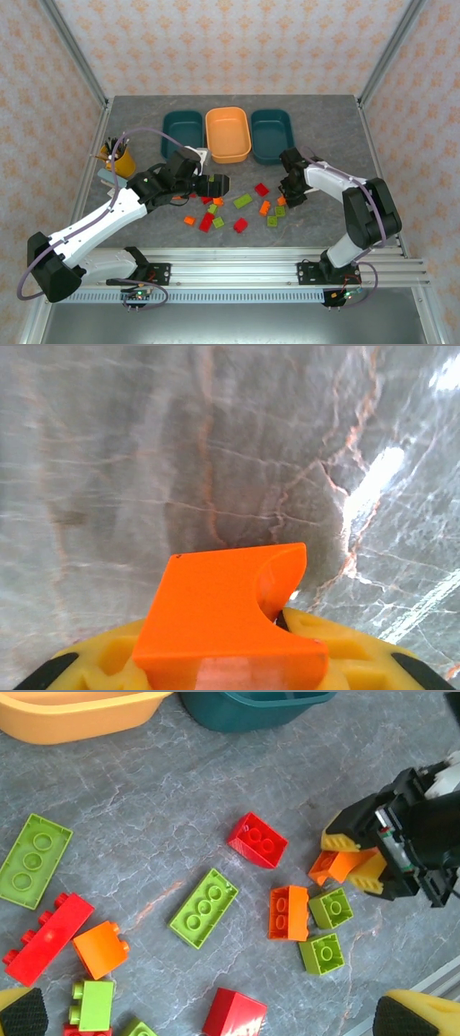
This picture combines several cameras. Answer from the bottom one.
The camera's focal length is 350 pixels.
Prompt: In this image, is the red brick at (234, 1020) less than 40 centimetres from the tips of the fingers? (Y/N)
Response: Y.

